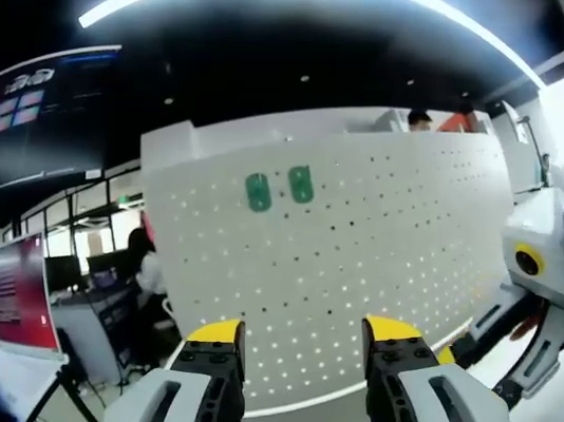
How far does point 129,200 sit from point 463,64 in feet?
17.979

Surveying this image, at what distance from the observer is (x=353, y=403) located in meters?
0.217

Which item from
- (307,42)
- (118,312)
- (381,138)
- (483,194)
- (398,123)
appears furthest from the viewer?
(398,123)

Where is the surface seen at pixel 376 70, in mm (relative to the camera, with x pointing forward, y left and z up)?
(2195, -1123, 1758)

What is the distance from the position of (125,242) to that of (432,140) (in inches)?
147.83

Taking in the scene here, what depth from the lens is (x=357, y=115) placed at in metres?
2.915

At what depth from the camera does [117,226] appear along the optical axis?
2871 mm

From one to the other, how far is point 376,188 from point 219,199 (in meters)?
0.198

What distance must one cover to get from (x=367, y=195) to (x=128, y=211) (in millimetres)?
3661

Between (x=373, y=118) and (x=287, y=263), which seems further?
(x=373, y=118)

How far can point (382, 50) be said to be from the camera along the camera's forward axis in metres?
1.873

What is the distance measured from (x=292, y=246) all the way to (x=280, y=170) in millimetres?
90

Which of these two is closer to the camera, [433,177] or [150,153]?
[433,177]

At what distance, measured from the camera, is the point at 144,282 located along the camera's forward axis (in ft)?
5.287

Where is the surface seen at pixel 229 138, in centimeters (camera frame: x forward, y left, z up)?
(275.6, 68.7, 93.3)

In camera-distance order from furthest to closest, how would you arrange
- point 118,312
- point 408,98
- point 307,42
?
1. point 408,98
2. point 307,42
3. point 118,312

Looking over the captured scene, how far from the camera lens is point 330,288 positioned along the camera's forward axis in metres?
0.258

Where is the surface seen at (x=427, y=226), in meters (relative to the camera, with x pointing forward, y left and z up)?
(0.281, -0.213, -0.022)

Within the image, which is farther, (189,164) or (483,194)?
(483,194)

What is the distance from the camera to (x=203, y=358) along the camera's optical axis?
0.218 ft

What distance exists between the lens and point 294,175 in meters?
0.265

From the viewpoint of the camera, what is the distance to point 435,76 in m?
2.244

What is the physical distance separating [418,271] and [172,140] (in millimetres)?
2937
